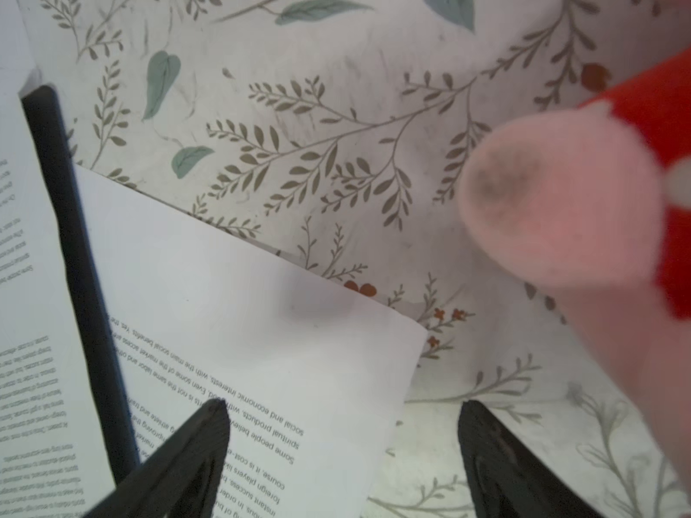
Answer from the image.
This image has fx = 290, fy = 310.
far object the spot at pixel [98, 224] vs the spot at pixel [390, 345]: spot at pixel [98, 224]
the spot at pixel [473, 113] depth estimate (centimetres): 10.5
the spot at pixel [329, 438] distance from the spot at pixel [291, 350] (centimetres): 3.7
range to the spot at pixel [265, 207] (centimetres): 12.6
